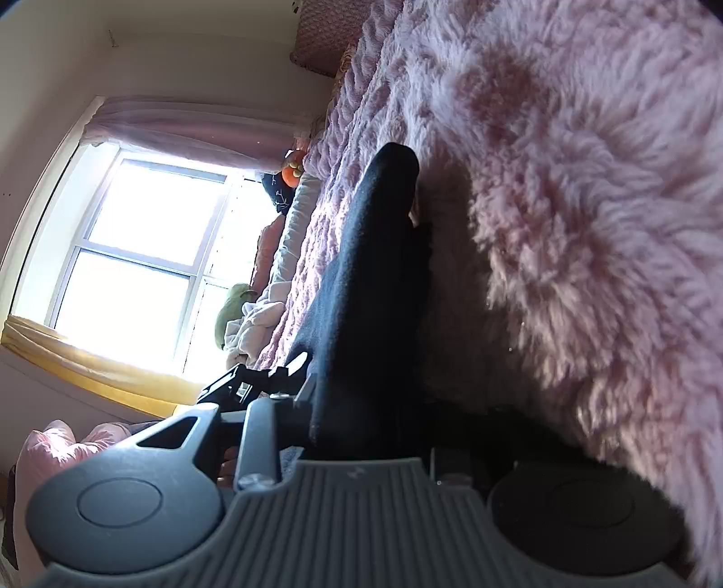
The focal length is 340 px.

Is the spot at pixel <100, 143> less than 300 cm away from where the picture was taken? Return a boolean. true
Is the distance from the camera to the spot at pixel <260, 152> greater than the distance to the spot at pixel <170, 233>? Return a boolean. false
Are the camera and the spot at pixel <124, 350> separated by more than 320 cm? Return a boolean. false
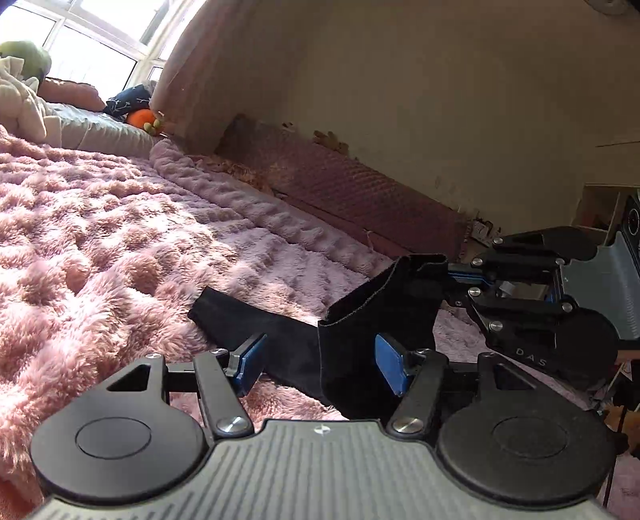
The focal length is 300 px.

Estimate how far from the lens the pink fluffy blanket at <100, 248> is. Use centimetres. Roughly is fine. 33 cm
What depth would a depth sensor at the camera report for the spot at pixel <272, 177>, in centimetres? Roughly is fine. 203 cm
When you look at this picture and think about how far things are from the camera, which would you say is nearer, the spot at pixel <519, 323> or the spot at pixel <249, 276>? the spot at pixel <519, 323>
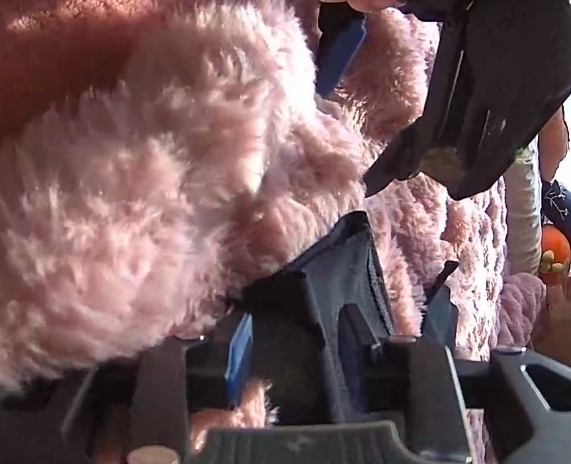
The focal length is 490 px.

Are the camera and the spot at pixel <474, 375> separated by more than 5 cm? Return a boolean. true
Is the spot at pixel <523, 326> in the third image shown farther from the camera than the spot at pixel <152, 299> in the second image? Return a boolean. true
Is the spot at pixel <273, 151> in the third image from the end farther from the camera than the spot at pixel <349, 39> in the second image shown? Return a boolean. false
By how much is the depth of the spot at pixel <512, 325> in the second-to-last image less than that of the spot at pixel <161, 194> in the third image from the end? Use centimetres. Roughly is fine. 193 cm
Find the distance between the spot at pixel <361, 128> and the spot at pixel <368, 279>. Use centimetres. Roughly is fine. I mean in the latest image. 10 cm
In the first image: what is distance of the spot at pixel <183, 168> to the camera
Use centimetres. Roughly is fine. 214 cm
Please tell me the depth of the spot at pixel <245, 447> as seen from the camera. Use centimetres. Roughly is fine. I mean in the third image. 6 cm
